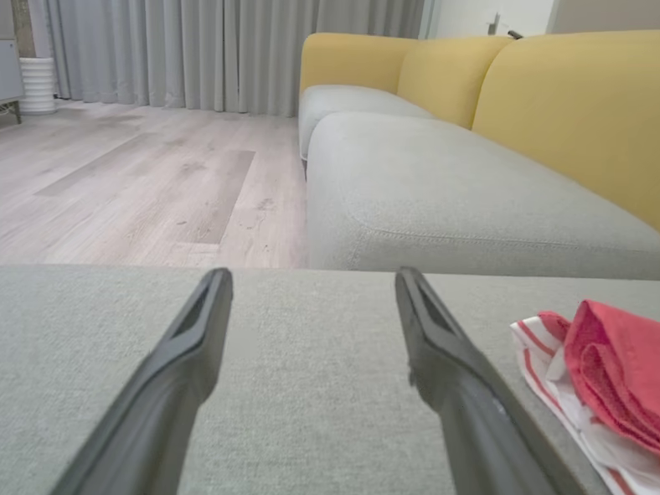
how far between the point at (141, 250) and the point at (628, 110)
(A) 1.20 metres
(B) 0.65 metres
(A)
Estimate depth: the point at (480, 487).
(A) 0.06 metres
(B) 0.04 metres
(A)
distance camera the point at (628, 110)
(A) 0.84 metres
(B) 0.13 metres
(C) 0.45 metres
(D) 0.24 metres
(A)
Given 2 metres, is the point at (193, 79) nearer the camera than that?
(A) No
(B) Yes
(A)
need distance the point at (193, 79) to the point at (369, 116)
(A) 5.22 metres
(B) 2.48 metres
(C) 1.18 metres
(B)
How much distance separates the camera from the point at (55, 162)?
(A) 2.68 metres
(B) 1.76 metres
(B)
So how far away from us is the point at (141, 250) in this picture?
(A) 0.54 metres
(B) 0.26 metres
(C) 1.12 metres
(C)
